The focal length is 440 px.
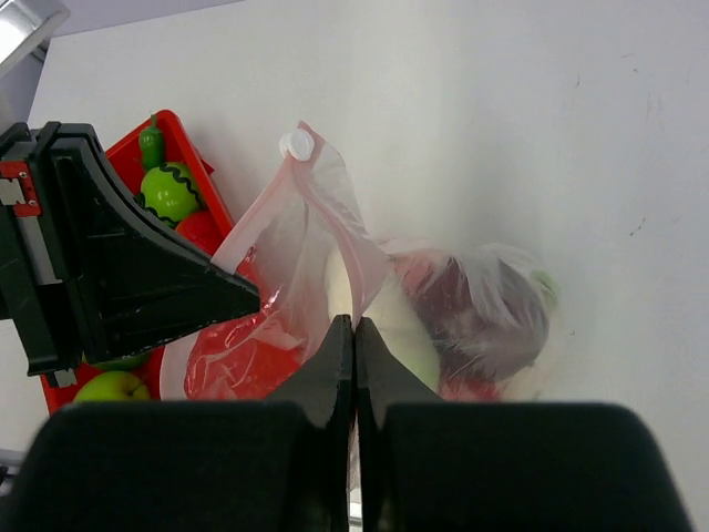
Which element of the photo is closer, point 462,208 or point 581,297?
point 581,297

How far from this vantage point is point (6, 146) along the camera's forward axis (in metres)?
0.156

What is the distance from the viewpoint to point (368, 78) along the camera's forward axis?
58.3 cm

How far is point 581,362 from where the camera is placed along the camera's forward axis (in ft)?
1.402

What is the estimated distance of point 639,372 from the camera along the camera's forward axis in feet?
1.351

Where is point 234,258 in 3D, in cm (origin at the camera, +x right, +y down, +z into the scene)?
(-6.6, -0.6, 22.8)

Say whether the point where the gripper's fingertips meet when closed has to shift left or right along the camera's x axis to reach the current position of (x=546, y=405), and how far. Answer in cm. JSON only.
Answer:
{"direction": "right", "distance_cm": 1.7}

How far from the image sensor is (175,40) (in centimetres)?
70.7

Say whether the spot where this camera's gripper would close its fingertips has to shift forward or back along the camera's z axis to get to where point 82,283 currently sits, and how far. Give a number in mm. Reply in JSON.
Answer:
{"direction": "forward", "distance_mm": 30}

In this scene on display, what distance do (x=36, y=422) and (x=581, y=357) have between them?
692 mm

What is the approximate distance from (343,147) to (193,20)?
0.387 metres

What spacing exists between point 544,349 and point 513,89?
311 mm

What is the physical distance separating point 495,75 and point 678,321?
34.3cm

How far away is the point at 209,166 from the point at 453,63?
1.152 feet

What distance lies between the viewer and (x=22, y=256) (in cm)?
15.8

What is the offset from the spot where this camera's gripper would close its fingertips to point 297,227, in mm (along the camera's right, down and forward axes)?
(-32, -43, 93)

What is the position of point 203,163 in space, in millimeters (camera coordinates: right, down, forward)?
(-211, -146, 587)

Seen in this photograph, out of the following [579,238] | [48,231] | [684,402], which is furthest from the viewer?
[579,238]

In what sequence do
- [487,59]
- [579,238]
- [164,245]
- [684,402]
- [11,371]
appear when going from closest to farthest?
[164,245]
[684,402]
[579,238]
[487,59]
[11,371]

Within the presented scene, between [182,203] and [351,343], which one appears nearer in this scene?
[351,343]

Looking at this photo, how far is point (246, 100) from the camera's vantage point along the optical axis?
63.1 cm

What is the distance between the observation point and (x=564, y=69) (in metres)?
0.510

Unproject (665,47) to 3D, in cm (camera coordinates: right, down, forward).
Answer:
(34.6, -25.3, 48.5)

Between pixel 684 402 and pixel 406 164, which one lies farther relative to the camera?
pixel 406 164

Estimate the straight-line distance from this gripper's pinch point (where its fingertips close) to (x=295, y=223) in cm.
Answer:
10.8

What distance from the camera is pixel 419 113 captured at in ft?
1.794

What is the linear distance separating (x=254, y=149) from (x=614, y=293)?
478 millimetres
